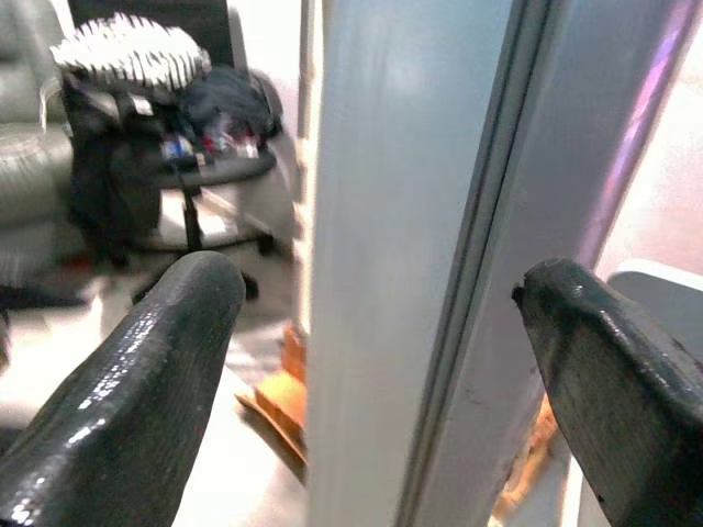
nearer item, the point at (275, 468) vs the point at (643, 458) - The point at (643, 458).
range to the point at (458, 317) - 13.1cm.
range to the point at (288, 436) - 90.4cm.
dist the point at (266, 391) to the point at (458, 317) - 90.3cm.
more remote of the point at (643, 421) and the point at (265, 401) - The point at (265, 401).
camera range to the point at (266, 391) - 96.5cm.
